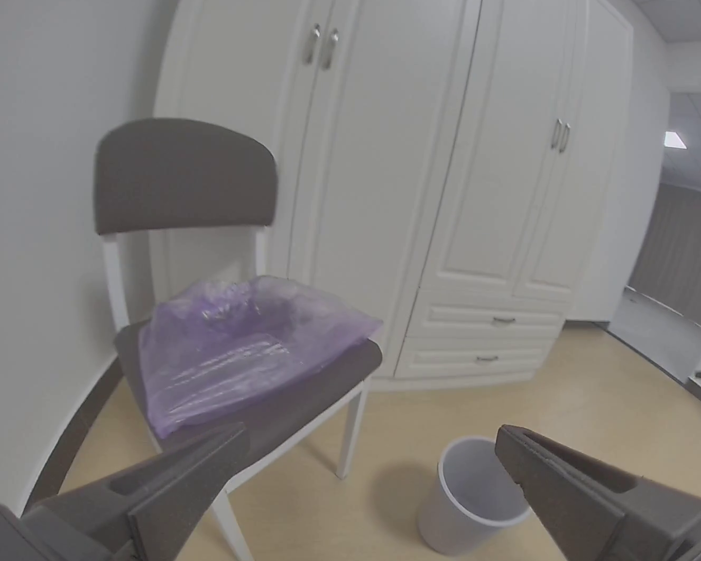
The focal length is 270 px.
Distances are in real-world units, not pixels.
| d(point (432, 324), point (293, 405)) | 67.1 cm |
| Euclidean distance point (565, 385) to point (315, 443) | 128.8 cm |
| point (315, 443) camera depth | 73.8 cm |
